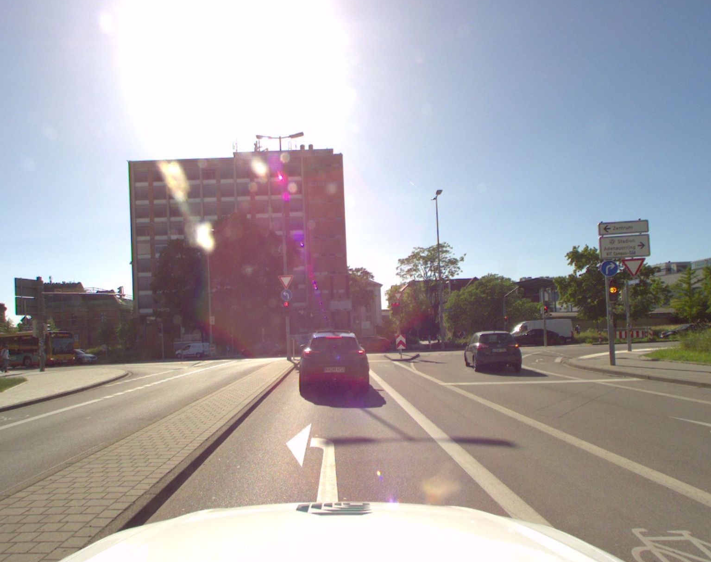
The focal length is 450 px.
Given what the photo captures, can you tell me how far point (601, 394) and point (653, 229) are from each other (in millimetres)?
9205

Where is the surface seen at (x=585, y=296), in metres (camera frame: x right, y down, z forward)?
(28.07, 2.09, 57.61)

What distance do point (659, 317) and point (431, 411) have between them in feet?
246

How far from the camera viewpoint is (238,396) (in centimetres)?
983

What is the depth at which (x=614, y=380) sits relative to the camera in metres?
13.4

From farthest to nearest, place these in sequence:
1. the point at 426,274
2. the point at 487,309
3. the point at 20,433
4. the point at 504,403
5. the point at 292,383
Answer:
the point at 426,274 → the point at 487,309 → the point at 292,383 → the point at 504,403 → the point at 20,433

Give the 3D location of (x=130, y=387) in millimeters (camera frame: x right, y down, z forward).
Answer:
(-7626, 3535, 14386)

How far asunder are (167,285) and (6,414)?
176ft

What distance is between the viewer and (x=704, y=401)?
9461 mm

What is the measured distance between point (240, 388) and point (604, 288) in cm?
5451

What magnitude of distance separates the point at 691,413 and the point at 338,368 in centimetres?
690

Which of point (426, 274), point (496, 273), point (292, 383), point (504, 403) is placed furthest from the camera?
point (426, 274)

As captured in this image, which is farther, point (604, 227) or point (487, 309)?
point (487, 309)

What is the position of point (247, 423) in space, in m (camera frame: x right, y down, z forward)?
(-1.89, 2.42, 7.41)

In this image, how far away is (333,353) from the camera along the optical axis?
35.2 ft

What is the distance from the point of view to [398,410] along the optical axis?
28.4ft

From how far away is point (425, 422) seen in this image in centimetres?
744

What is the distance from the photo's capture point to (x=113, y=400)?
36.1 ft

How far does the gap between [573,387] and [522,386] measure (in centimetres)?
123

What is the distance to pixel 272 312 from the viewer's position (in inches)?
2456

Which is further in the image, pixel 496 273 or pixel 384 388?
pixel 496 273

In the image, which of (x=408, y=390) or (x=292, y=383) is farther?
(x=292, y=383)

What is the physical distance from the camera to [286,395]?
1069 centimetres
